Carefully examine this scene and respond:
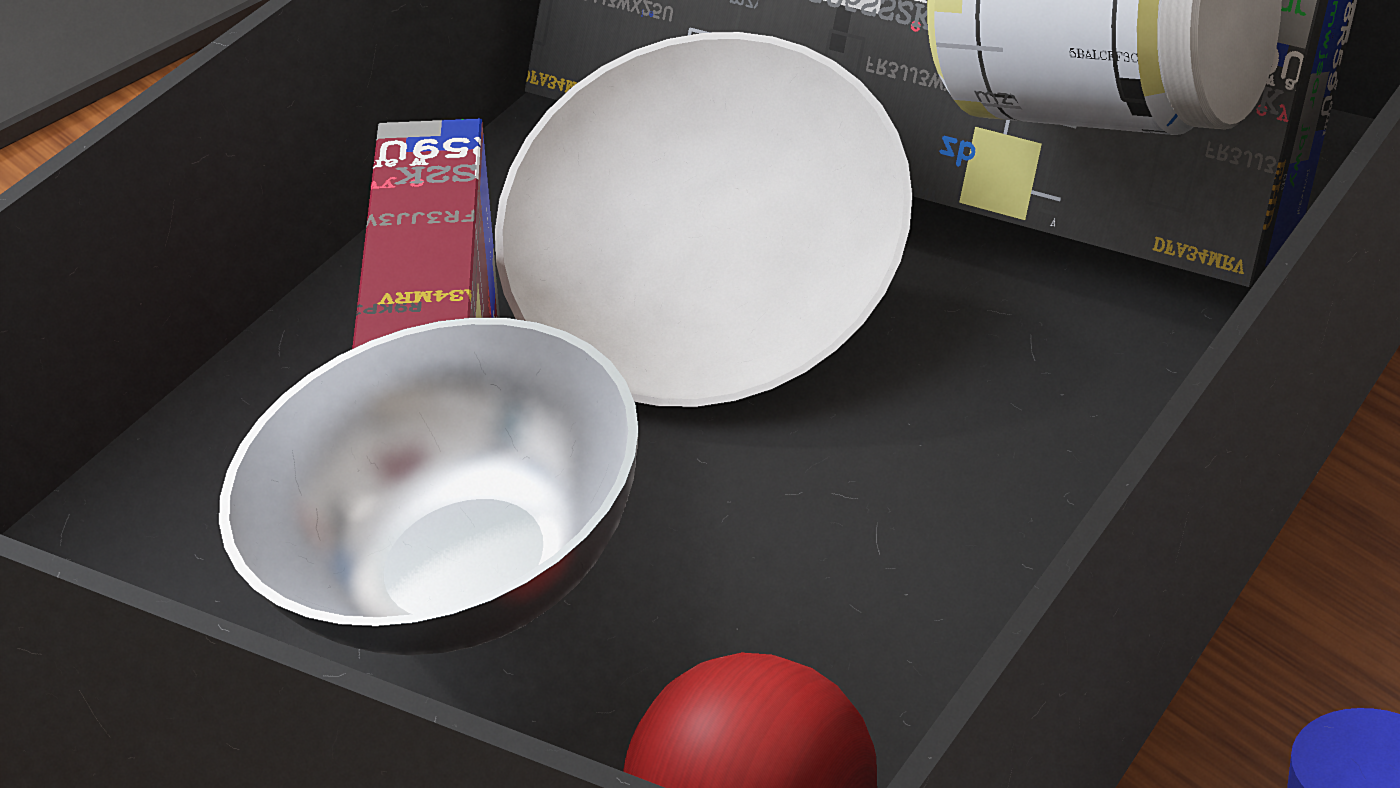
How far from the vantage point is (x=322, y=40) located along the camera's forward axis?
1103mm

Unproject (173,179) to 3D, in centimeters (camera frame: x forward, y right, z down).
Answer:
(104.4, -19.0, -7.8)

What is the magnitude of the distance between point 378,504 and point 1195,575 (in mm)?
259

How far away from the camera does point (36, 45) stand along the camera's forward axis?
1282 mm

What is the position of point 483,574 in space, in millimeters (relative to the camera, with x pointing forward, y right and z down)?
(881, -66, 55)

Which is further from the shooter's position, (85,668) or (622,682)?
(622,682)

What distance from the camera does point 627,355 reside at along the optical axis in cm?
108.2

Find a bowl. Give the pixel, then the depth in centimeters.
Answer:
[433, 485], 91.3 centimeters

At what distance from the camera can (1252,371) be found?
0.905 metres

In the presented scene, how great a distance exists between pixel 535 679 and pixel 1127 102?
0.939ft

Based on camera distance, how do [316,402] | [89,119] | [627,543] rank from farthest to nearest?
1. [89,119]
2. [627,543]
3. [316,402]

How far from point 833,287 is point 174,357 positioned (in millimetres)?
247

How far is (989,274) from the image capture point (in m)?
1.124

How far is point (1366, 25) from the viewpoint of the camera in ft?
3.891

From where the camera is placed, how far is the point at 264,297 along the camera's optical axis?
1.116 meters

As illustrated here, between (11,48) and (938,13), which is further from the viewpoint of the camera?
(11,48)

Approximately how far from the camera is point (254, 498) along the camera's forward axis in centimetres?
88.1

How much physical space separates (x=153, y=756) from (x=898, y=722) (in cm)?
23.8
